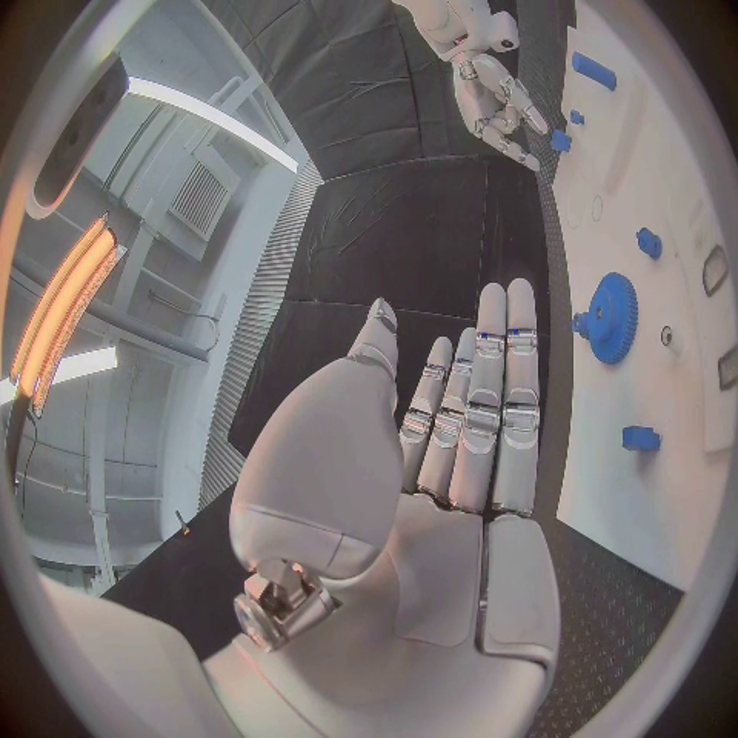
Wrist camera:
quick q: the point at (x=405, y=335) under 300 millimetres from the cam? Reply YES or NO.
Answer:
NO
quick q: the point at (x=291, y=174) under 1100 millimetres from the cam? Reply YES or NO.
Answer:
NO
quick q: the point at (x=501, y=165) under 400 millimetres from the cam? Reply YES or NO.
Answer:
NO
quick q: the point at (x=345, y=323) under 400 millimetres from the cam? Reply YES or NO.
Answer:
NO
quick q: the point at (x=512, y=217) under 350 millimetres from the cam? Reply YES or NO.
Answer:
NO
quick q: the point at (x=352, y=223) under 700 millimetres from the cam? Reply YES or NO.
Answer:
NO
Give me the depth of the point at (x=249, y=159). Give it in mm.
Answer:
It's about 1617 millimetres away.
